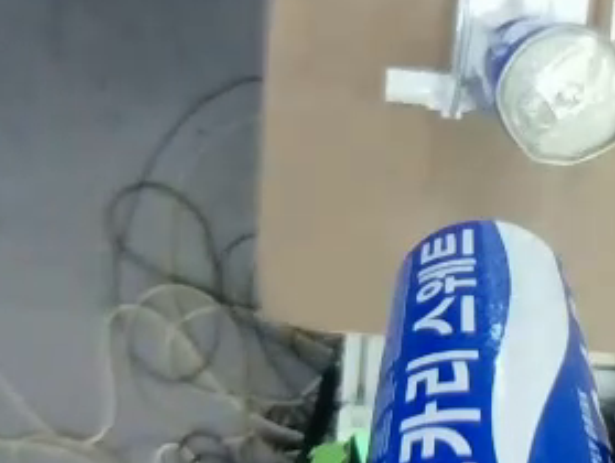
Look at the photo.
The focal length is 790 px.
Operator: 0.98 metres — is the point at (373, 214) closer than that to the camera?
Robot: yes
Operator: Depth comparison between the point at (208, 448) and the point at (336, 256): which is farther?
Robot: I think the point at (208, 448).
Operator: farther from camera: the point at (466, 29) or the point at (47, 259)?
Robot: The point at (47, 259) is more distant.
